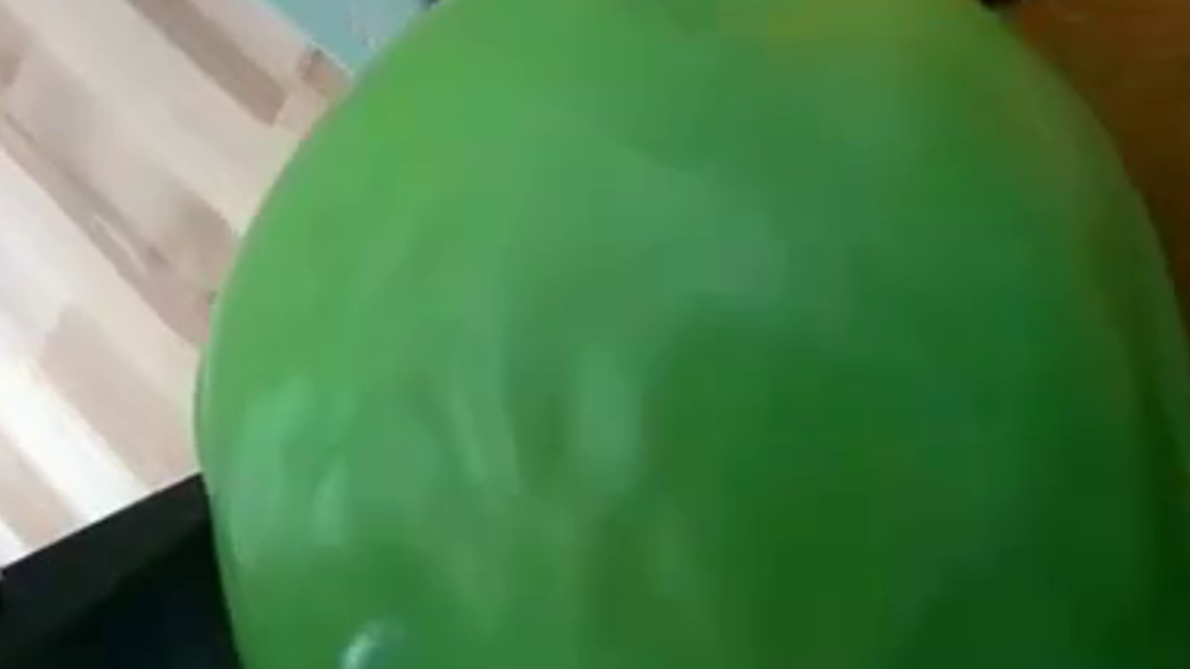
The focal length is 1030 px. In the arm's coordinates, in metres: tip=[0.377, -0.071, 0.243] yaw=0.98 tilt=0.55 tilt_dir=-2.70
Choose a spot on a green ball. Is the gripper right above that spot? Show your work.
Green ball: at (696, 369)
Going straight down, the gripper lands at: (668, 492)
Error right in the image ≈ 0.019 m
Error up in the image ≈ 0.019 m
Image right, in the arm's axes = (cos(yaw), sin(yaw)) = (cos(0.98), sin(0.98)) = (0.557, 0.830)
Image up, in the arm's axes = (-sin(yaw), cos(yaw)) = (-0.830, 0.557)
Move = error right × image right + error up × image up = 0.019 × (0.557, 0.830) + 0.019 × (-0.830, 0.557) = (-0.005, 0.026) m
Goal = tip + move = (0.377, -0.071) + (-0.005, 0.026) = (0.372, -0.045) m
Distance to move = √((-0.005)² + 0.026²) = 0.026 m
Lined up (within 0.02 m)? 0.026 ≥ 0.02, so no
